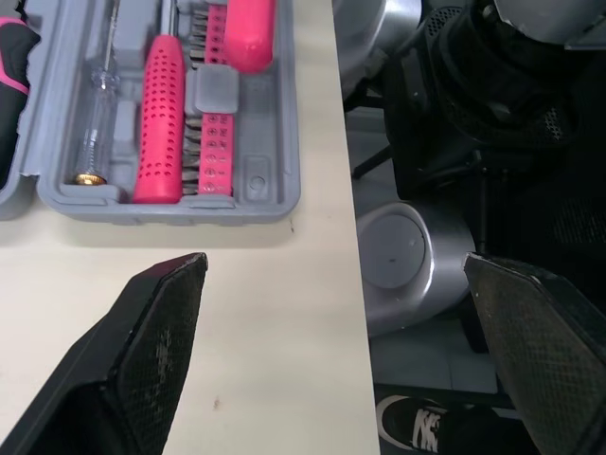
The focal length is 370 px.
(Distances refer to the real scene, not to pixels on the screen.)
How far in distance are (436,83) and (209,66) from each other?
15.8cm

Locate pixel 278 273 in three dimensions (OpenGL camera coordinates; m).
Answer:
(-0.014, -0.022, -0.186)

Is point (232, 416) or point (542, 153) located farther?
point (542, 153)

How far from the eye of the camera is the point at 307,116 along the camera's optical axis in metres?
0.220

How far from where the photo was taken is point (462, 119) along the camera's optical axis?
254mm

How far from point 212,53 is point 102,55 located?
0.058 metres

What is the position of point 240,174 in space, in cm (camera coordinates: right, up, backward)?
(-3.4, 2.8, -19.4)

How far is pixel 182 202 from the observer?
6.75 inches

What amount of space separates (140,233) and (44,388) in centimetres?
13.4

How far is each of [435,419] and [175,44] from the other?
714 mm

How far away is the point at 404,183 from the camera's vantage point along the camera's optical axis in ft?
1.030

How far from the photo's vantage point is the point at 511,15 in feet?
0.662

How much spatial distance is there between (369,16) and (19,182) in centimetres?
30.4

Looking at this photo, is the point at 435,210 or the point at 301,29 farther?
the point at 435,210

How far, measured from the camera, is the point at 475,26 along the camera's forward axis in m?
0.228

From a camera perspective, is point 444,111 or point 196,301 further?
point 444,111

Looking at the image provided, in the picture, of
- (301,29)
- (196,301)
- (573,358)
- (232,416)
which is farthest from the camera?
(301,29)

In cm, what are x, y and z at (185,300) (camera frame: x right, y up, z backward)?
(-2.7, -1.6, -8.2)

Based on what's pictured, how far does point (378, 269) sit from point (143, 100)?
0.632 ft

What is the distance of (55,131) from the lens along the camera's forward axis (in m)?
0.171

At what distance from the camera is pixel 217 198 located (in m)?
0.175

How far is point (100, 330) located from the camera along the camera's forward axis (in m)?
0.062

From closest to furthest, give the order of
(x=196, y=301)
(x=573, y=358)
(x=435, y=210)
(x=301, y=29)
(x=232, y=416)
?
(x=573, y=358) → (x=196, y=301) → (x=232, y=416) → (x=301, y=29) → (x=435, y=210)
